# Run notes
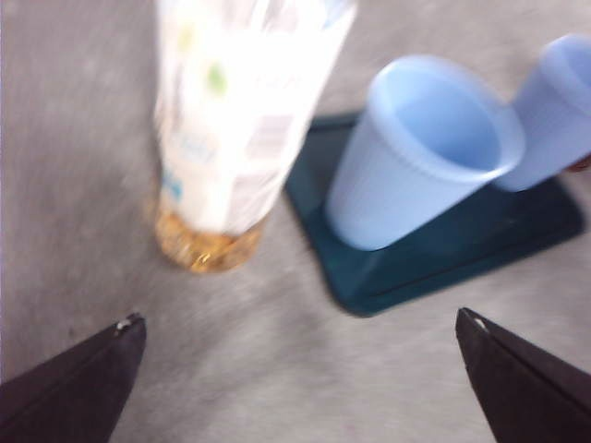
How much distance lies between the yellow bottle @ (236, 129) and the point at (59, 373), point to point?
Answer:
9 centimetres
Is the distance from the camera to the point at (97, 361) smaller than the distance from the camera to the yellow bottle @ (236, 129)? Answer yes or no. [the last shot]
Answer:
yes
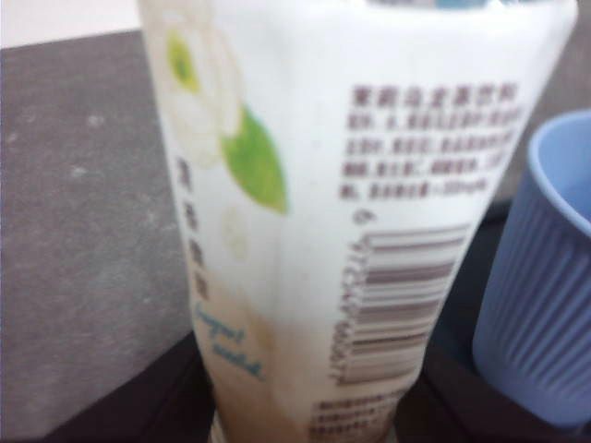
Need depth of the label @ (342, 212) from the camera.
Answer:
5 centimetres
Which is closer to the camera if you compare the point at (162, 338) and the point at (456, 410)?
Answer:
the point at (456, 410)
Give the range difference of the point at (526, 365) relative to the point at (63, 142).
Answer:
-18 centimetres
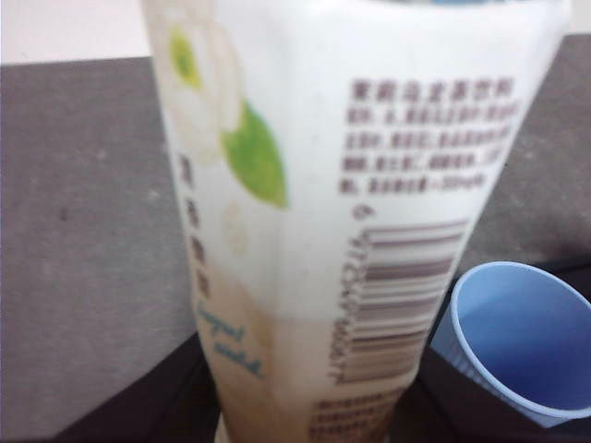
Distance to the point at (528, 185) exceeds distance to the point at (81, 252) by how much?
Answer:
11 centimetres
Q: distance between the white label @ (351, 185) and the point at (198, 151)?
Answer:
2 centimetres
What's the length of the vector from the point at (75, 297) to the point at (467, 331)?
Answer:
29 centimetres
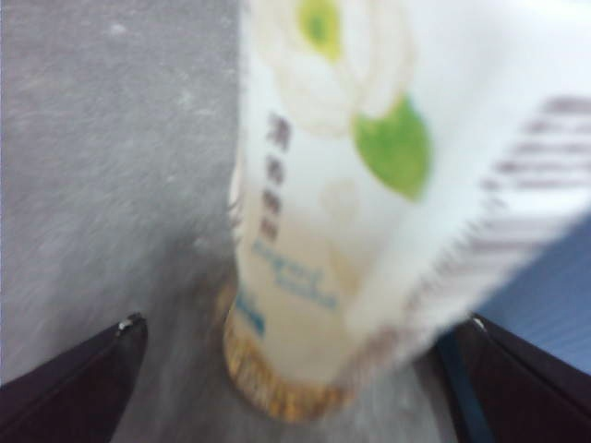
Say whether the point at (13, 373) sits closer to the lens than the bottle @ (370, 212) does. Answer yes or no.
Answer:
no
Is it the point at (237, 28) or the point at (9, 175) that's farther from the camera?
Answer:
the point at (237, 28)
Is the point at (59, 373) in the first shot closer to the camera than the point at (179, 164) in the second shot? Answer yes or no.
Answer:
no
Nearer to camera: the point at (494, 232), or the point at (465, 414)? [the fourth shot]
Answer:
the point at (494, 232)
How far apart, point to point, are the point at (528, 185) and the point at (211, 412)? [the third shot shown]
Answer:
46 centimetres
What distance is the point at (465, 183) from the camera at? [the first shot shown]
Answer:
21 centimetres
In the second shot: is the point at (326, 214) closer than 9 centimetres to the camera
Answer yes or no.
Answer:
yes
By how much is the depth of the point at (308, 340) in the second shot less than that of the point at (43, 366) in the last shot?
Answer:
2 centimetres
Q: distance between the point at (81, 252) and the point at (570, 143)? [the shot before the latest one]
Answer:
56 centimetres
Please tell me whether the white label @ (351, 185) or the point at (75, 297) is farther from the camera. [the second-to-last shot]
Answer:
the point at (75, 297)
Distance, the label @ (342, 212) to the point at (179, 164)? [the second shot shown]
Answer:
3 centimetres
